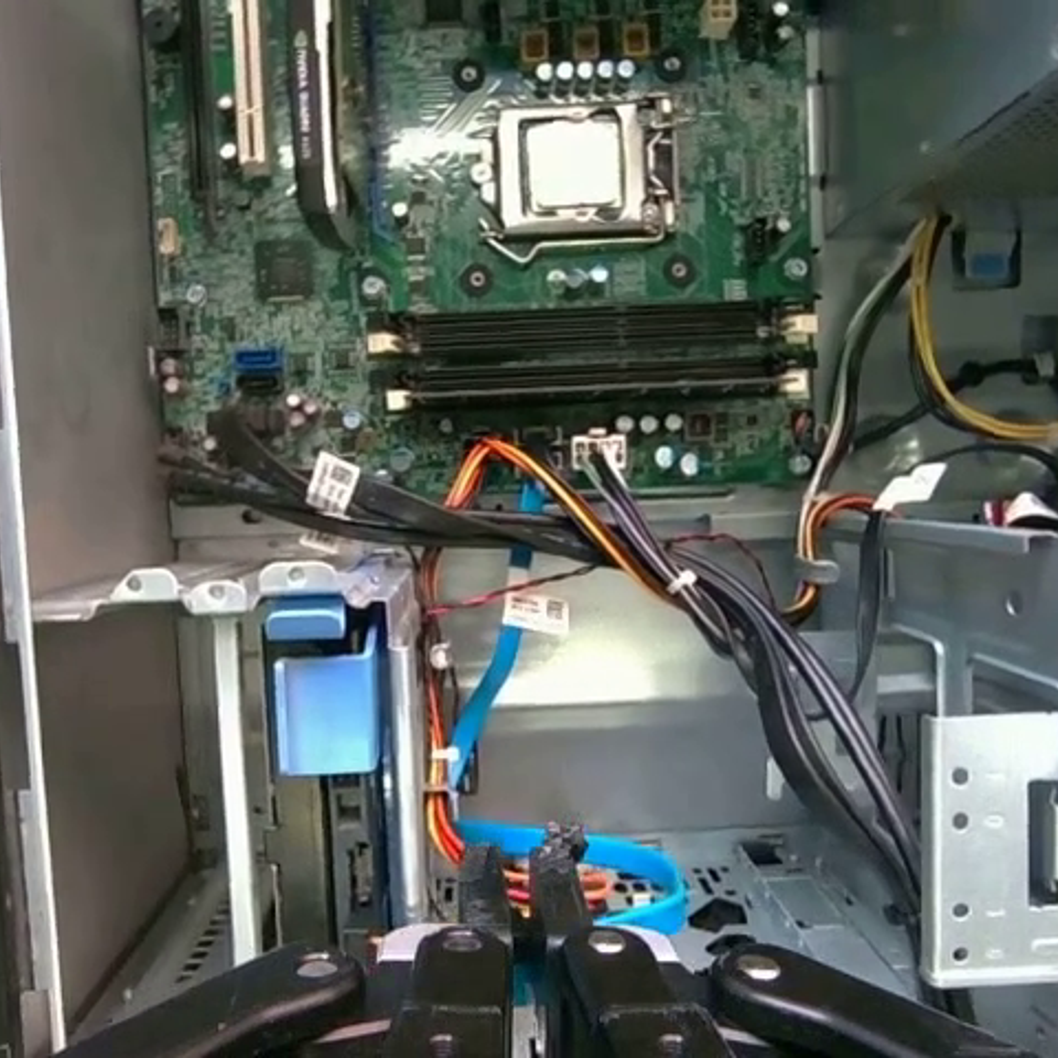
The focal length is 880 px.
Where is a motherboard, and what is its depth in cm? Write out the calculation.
Location: (448, 221)
Edges: (155, 247), (810, 247)
Apparent span = 810 - 155 = 655 px
True span ≈ 24.1 cm
Depth = focal length * true span / apparent span = 880 * 24.1 / 655 = 32.4 cm
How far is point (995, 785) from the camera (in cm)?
18.7
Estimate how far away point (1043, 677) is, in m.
0.200
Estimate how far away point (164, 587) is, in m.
0.189
